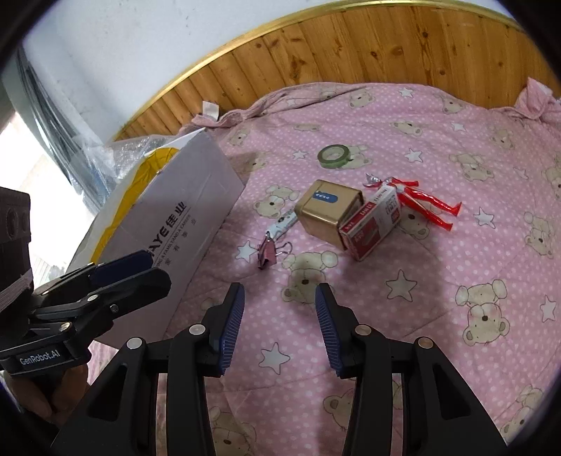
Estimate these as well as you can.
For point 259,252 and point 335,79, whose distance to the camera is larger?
Point 335,79

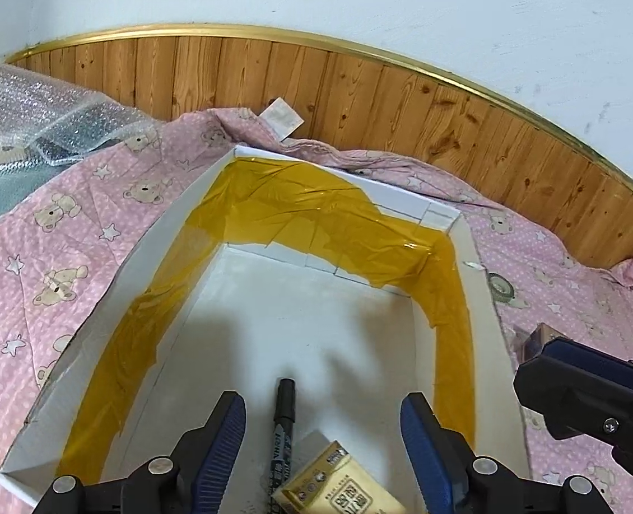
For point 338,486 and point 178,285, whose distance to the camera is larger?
Point 178,285

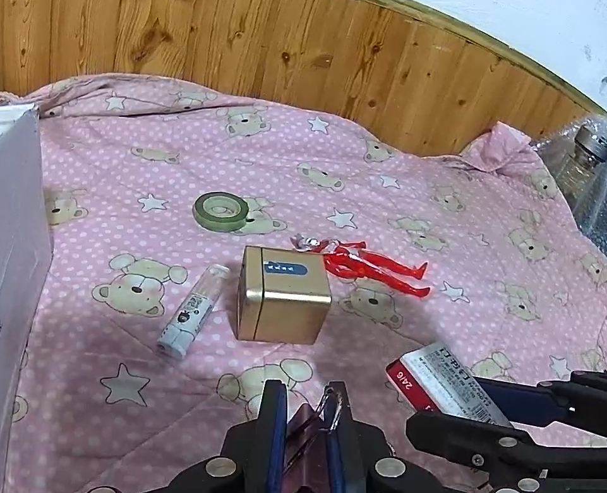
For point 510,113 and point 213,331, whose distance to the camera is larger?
Point 510,113

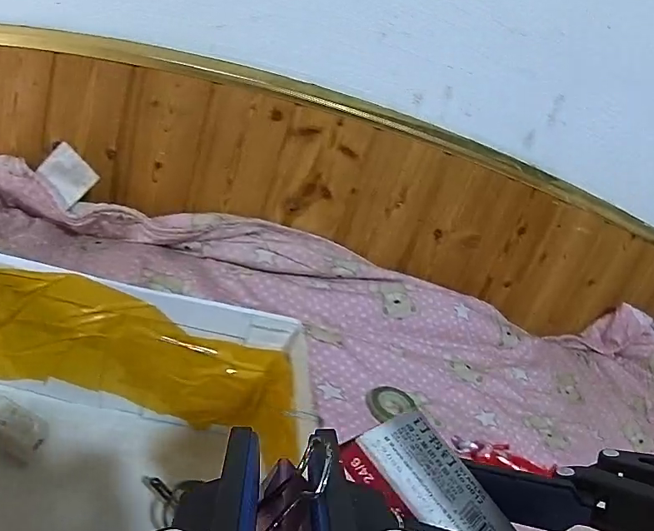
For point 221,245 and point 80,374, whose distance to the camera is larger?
Point 221,245

